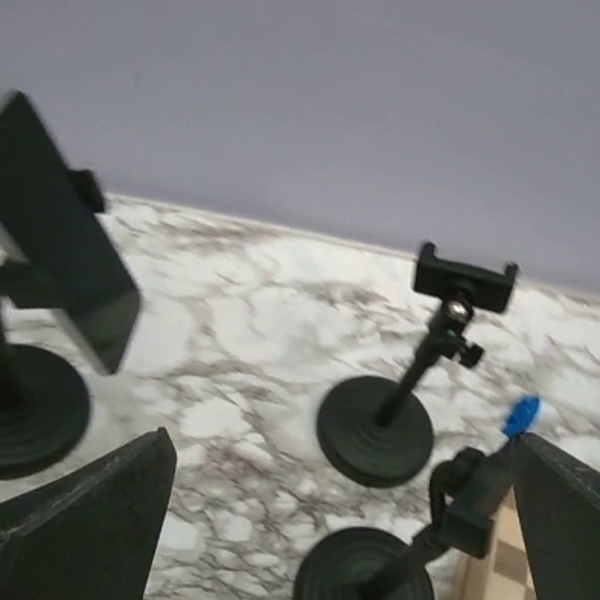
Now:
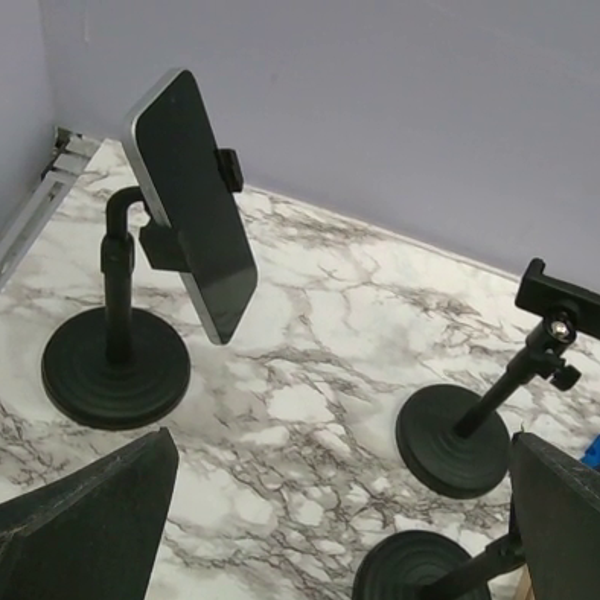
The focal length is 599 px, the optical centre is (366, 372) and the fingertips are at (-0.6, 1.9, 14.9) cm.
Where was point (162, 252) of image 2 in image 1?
[24, 290]
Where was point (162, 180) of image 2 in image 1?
[8, 215]
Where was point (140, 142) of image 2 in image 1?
out of view
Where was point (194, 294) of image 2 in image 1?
[69, 329]
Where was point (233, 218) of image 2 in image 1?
[102, 242]
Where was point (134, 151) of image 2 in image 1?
out of view
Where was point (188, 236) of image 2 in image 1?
[49, 270]
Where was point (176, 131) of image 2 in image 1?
[17, 160]
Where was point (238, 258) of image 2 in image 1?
[115, 283]
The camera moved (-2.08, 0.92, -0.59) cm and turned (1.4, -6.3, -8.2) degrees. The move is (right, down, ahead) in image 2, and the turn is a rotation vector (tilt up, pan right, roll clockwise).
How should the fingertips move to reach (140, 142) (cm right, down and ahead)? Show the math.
Match in image 1: out of view, so can't triangulate
Depth ≈ 27.2 cm
Right of the camera ≈ -10.4 cm
Down from the camera ≈ -10.6 cm
From the fingertips = (right, down, depth) − fingertips = (-10.4, -10.6, 27.2) − (-0.6, 1.9, 14.9) = (-9.8, -12.5, 12.3) cm
Between the fingers? no
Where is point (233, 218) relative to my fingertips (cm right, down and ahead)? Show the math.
Match in image 1: (102, 242)
Lens distortion: small
Without the rotation = (102, 242) rotated by (-1.4, 6.3, 8.2) degrees = (197, 232)
Parallax in x = 197 − 233 = -36 px
Pixels from centre = 197 − 366 = -169 px
Depth = (focal length × move right − pixels from centre × move ahead) ÷ parallax = (599 × (-2.08) − (-169) × (-0.59)) ÷ (-36) = (-1245.92 − 99.71) ÷ (-36) = -1345.63 ÷ (-36) = 37.4 cm
Right of the camera = (x − centre x) × depth ÷ focal length = (233 − 366) × 37.4 ÷ 599 = -8.3 cm
Down from the camera = (y − centre y) × depth ÷ focal length = (218 − 372) × 37.4 ÷ 599 = -9.6 cm
From the fingertips = (right, down, depth) − fingertips = (-8.3, -9.6, 37.4) − (-0.6, 1.9, 14.9) = (-7.7, -11.5, 22.5) cm
Between the fingers? no
